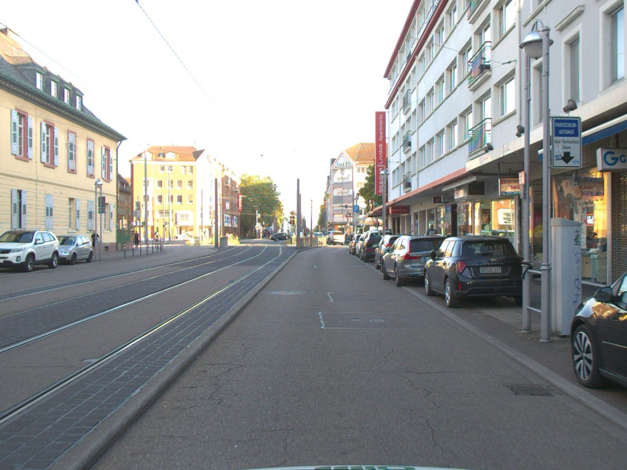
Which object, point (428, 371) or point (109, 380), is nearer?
point (109, 380)

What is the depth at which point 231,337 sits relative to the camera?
9374mm

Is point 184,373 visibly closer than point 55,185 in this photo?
Yes

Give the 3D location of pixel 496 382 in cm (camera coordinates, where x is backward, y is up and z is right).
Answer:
(-679, -152, 198)

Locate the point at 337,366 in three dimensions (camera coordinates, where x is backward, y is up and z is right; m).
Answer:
(-7.41, -1.47, 0.29)

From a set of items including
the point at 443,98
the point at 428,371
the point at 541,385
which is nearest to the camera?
the point at 541,385

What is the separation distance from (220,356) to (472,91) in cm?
2198

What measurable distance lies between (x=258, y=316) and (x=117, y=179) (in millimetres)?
43005

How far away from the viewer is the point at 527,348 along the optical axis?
27.6 feet

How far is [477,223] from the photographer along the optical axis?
27153mm

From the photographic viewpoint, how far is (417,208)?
42.9 metres

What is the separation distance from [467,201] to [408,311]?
1683cm

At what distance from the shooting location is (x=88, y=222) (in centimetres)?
4550

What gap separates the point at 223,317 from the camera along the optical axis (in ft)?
36.2

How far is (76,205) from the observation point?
43.2m

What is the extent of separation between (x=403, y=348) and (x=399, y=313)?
3815mm

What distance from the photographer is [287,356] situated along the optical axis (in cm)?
802

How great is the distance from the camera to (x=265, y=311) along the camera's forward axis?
12.4 m

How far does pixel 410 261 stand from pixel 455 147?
15333mm

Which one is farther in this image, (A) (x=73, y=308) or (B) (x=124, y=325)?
(A) (x=73, y=308)

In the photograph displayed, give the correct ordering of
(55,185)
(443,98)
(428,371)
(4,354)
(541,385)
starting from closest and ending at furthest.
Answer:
(541,385), (428,371), (4,354), (443,98), (55,185)

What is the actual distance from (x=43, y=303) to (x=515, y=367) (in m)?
10.1

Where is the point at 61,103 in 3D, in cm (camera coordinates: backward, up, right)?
(-3972, 776, -1565)
